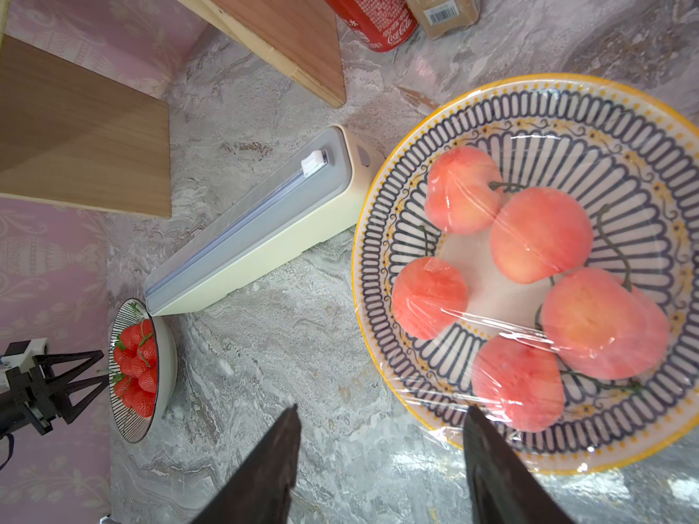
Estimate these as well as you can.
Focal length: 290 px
From the viewpoint, the spot at column 319, row 22 is farther than the plastic wrap at column 474, row 276 by approximately seven centimetres.
Relative to the camera, the spot at column 74, row 339 sits at a depth of seventy-one centimetres.
Along the camera's viewing axis, the spot at column 571, row 191 is seventeen centimetres out.
